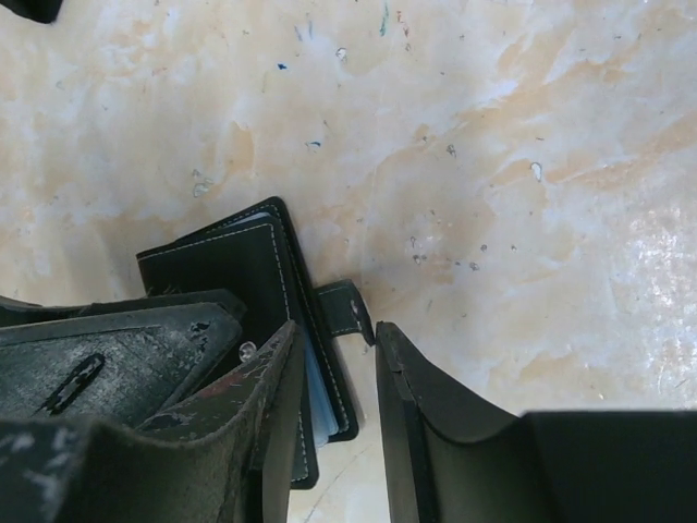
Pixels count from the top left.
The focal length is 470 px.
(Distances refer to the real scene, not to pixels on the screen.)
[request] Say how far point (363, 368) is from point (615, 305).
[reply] 0.096 m
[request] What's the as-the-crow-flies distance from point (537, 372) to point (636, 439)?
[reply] 0.147 m
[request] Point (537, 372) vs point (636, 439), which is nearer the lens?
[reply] point (636, 439)
